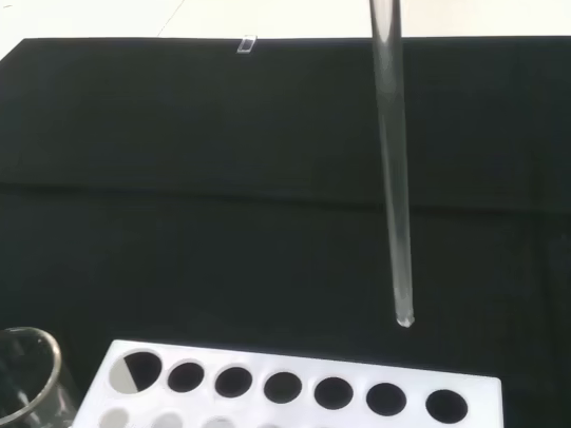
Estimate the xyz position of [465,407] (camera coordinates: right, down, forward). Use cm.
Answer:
(9.4, 10.1, 33.7)

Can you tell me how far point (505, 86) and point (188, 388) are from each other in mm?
539

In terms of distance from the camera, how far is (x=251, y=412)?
1.139 ft

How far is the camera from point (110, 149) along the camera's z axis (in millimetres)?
725

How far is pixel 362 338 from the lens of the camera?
1.598 feet

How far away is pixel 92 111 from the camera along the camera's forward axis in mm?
796

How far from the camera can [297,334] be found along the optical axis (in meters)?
0.497

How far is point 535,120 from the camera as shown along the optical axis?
26.75 inches

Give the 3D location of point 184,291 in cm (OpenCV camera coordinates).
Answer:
(-8.5, 6.5, 54.6)

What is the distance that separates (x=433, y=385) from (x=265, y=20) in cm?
213.7

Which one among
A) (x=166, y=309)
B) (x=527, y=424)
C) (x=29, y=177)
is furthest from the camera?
(x=29, y=177)

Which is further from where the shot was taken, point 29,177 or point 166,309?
point 29,177

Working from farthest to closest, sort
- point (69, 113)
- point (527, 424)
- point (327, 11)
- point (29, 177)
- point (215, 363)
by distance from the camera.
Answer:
point (327, 11) → point (69, 113) → point (29, 177) → point (527, 424) → point (215, 363)

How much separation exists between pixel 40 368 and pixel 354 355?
0.214 meters

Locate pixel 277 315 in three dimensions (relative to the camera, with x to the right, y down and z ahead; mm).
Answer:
(-7, 81, 513)

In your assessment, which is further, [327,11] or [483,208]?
[327,11]

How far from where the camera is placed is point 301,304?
20.48 inches

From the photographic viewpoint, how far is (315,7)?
2361 mm

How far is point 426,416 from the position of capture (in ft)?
1.095

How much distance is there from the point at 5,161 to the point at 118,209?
0.181 meters

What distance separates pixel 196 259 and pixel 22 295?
0.150m

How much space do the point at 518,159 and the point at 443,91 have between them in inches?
5.97

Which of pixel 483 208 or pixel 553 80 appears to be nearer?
pixel 483 208
